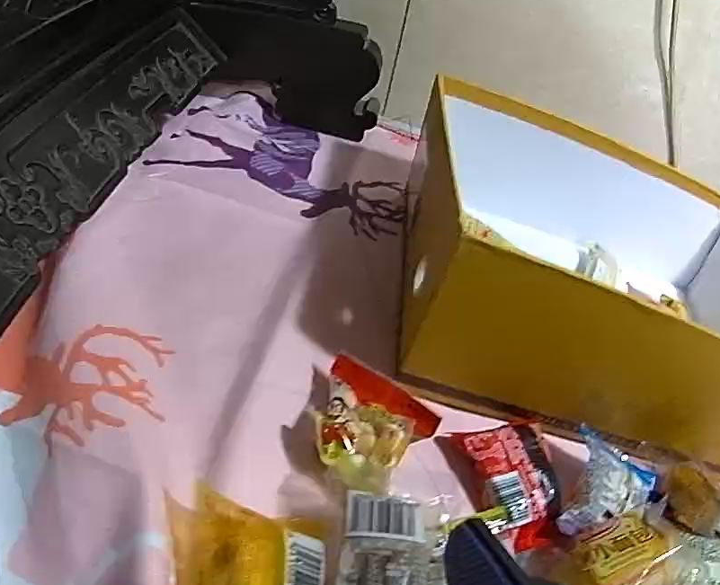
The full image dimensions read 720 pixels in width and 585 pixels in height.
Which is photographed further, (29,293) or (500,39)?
(500,39)

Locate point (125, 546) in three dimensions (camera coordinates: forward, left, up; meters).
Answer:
(0.211, 0.101, -0.113)

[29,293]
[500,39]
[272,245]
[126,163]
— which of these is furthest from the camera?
[500,39]

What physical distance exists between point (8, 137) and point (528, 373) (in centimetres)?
32.4

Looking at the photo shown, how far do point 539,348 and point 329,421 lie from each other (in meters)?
0.122

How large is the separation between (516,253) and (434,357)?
84 mm

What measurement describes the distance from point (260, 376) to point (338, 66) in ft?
1.077

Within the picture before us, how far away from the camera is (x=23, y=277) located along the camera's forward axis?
9.75 inches

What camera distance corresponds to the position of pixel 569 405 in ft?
1.054

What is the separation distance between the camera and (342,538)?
22.4 centimetres

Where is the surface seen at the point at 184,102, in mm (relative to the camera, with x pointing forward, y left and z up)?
(421, 135, 159)

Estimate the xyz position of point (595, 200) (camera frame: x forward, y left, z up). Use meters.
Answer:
(0.475, -0.220, 0.087)

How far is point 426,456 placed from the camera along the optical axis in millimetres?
307

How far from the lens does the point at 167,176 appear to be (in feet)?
1.429

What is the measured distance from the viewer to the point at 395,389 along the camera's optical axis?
30.8cm

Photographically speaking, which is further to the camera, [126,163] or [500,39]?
[500,39]

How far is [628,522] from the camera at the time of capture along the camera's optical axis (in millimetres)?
251

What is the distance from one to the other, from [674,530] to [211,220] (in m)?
0.367

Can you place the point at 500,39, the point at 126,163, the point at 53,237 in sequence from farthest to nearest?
1. the point at 500,39
2. the point at 126,163
3. the point at 53,237

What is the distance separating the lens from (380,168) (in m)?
0.525

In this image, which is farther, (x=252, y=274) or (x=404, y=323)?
(x=252, y=274)

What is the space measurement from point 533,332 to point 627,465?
0.380ft

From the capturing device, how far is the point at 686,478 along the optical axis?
308 millimetres
